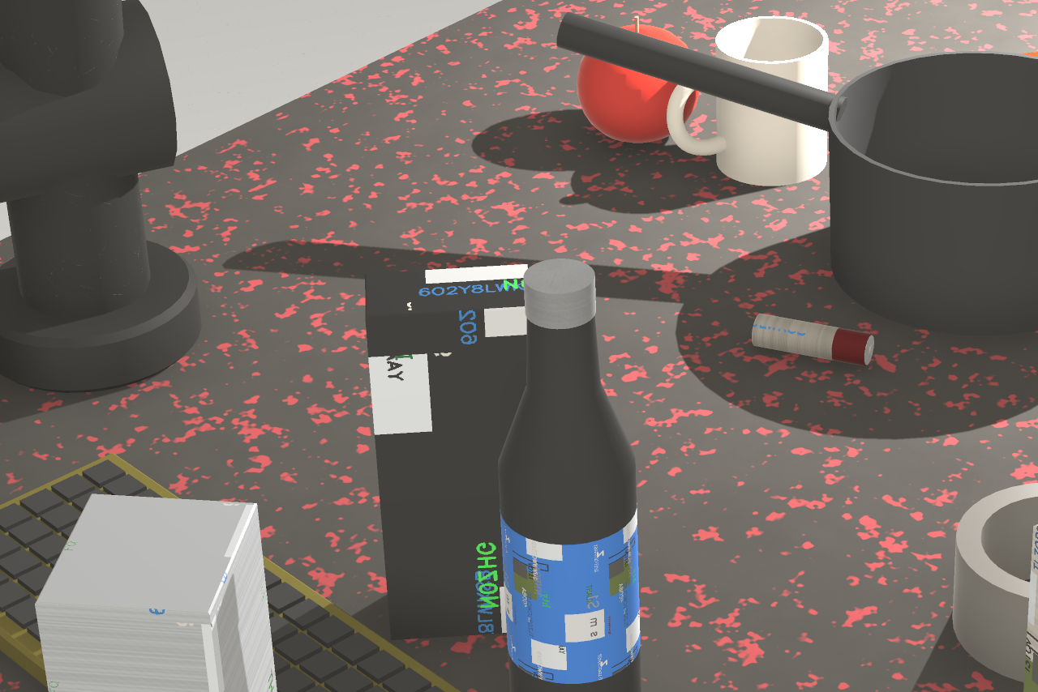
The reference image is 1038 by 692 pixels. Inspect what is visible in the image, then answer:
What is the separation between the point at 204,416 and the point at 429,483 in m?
0.262

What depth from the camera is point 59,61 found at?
4.927ft

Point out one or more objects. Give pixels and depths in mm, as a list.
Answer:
- battery (812, 339): 1578 mm
- box (444, 439): 1325 mm

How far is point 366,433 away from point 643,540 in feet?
0.591

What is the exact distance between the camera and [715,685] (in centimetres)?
134.3

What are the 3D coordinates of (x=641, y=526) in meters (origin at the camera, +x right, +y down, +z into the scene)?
(0.061, 0.091, 1.456)

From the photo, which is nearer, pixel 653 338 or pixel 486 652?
pixel 486 652

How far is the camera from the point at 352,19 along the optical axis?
423.4cm

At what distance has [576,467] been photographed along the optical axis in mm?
1230

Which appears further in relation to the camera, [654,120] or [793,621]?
[654,120]

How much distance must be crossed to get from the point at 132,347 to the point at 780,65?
0.427 metres

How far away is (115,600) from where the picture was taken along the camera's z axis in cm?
108.0

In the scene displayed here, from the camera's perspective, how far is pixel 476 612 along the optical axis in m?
1.376

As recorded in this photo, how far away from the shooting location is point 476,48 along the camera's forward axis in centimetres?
195.2

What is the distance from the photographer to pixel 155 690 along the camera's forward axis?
1.094 metres

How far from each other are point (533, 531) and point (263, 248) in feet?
1.710

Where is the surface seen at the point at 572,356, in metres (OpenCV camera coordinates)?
(0.023, 0.005, 1.214)

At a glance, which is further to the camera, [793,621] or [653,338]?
[653,338]
